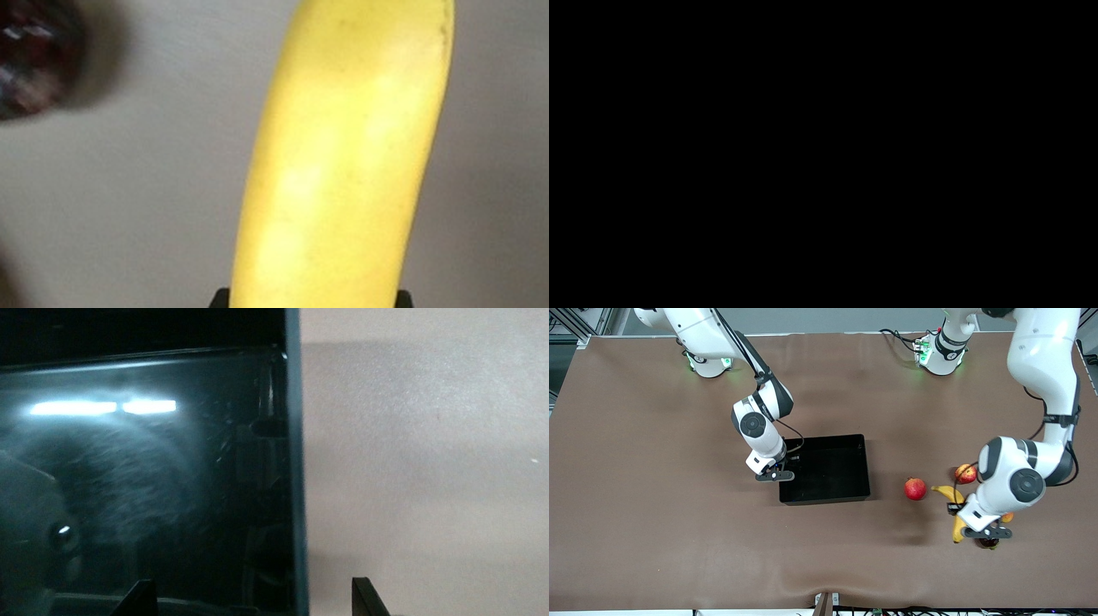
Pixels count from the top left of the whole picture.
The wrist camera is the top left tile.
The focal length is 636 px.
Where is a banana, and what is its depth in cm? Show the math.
Position in the image: (339, 200)
Edge pixels: (247, 183), (412, 215)
Size in the image = sqrt((412 - 247)**2 + (215 - 183)**2) = 168 px
True size ~ 3.5 cm
Depth = focal length * true size / size in the image = 636 * 3.5 / 168 = 13.2 cm
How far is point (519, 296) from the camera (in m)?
0.281
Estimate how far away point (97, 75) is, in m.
0.277
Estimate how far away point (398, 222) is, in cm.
13.1
